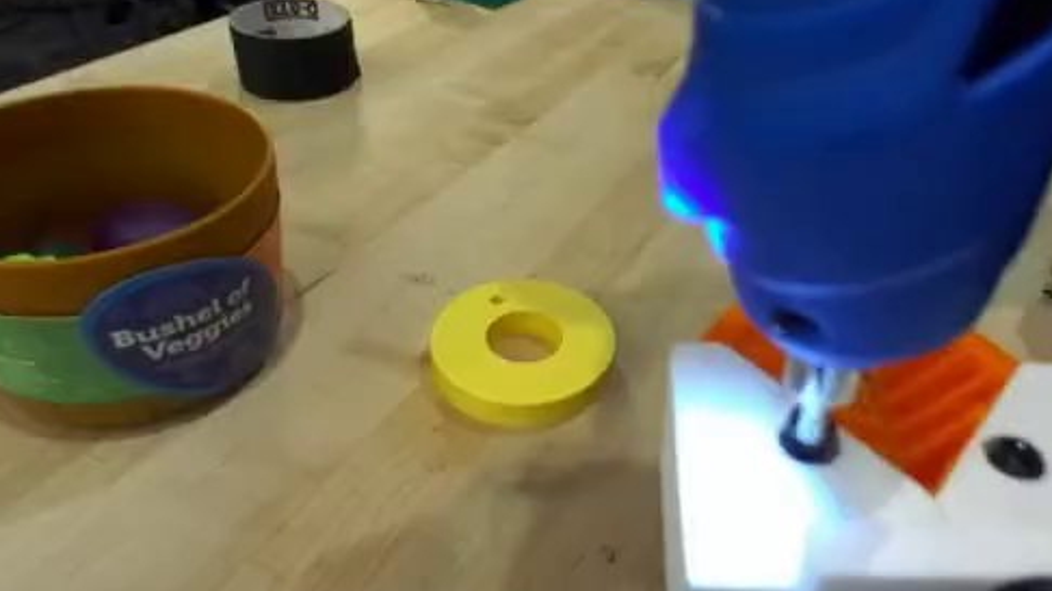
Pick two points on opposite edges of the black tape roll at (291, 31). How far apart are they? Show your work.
True span: about 8.2 cm
Edges: (237, 58), (352, 38)
Apparent span = sqrt((352 - 237)^2 + (58 - 38)^2) = 117 px
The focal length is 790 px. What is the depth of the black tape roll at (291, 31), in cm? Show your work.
Distance = focal length * true span / apparent span = 790 * 8.2 / 117 = 55.4 cm
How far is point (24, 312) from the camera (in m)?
0.28
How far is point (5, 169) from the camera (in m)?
0.35
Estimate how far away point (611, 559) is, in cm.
31.1
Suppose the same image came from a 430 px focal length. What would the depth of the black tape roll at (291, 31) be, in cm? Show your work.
Distance = focal length * true span / apparent span = 430 * 8.2 / 117 = 30.1 cm
